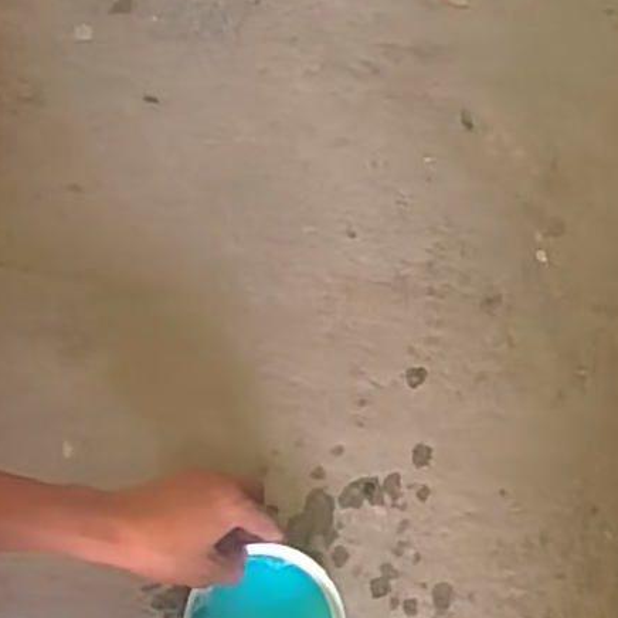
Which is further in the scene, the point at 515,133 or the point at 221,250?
the point at 515,133

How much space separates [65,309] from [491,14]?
526 mm

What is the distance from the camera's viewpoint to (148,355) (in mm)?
782

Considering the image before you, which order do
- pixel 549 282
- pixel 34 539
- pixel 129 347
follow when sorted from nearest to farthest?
pixel 34 539 < pixel 129 347 < pixel 549 282

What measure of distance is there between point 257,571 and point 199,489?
0.12 metres

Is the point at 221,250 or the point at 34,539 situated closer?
the point at 34,539

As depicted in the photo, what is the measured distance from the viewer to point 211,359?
78.8 cm

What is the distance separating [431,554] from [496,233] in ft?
0.99

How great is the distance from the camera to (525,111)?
92.1 centimetres

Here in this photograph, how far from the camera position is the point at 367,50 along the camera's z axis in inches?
36.45

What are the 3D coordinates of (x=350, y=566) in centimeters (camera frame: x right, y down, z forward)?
(3.4, 20.9, 74.3)

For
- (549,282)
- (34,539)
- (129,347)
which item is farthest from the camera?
(549,282)

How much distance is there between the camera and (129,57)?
2.882ft

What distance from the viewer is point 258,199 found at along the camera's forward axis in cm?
84.4

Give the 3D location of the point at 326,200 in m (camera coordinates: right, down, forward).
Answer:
(0.016, -0.099, 0.857)

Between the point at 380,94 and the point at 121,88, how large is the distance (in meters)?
0.25

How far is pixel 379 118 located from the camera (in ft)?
2.94

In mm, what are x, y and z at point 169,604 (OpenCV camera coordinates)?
(-109, 231, 708)

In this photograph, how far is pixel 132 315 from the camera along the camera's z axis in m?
0.79

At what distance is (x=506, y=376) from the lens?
32.13 inches

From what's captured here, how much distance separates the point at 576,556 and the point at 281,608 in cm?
25.3

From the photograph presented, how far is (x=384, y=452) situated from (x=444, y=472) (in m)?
0.05

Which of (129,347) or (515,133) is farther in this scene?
(515,133)
